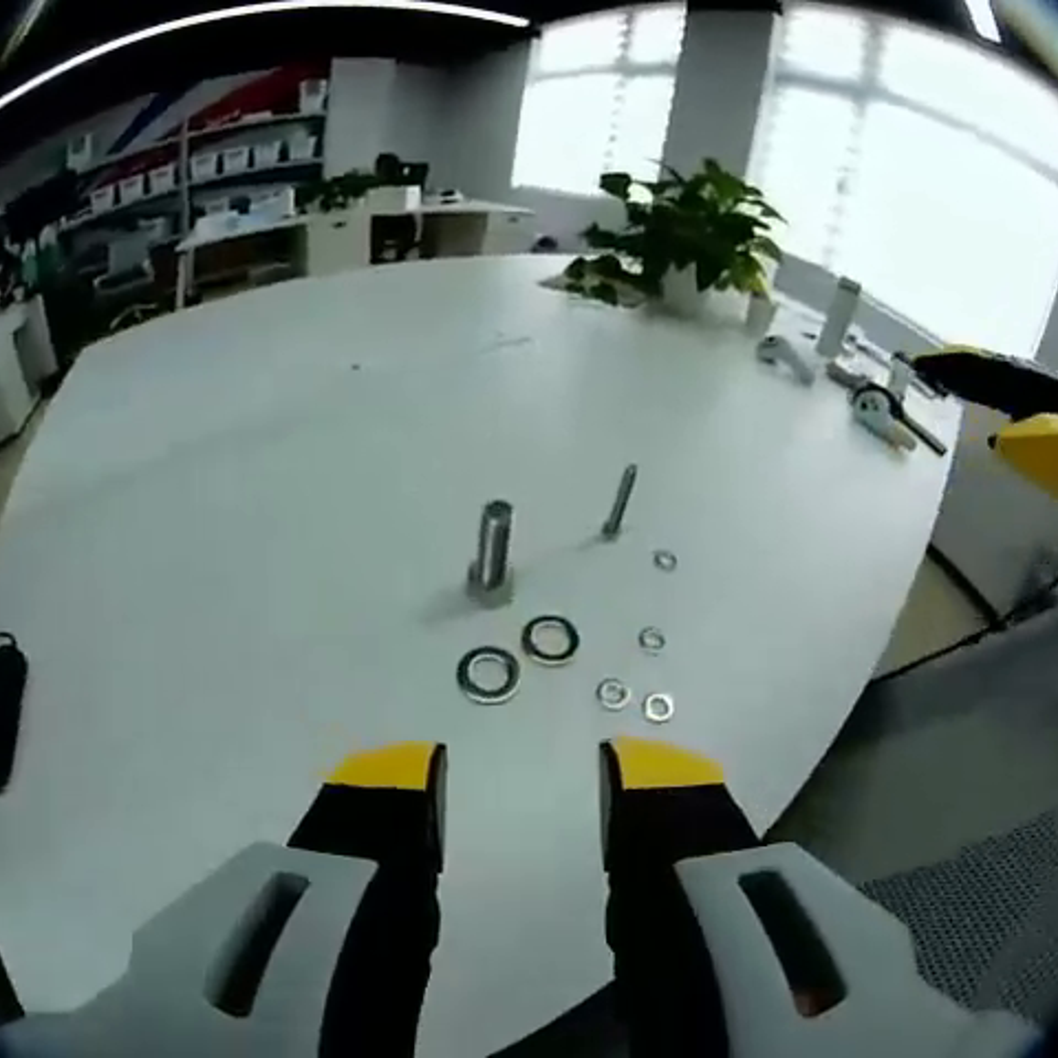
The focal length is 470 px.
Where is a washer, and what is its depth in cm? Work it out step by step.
Pixel: (488, 673)
Opposite edges: (457, 675), (519, 675)
Size in the image = 519 - 457 = 62 px
Real size ≈ 3.5 cm
Depth = focal length * real size / size in the image = 470 * 3.5 / 62 = 26.5 cm
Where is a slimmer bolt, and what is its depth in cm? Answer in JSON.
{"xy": [622, 499], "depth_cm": 32.5}
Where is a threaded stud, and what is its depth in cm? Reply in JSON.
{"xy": [492, 547], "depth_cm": 26.5}
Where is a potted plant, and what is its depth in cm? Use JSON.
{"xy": [679, 221], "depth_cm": 71.8}
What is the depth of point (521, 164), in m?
3.243
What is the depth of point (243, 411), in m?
0.432
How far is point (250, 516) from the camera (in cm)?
32.0
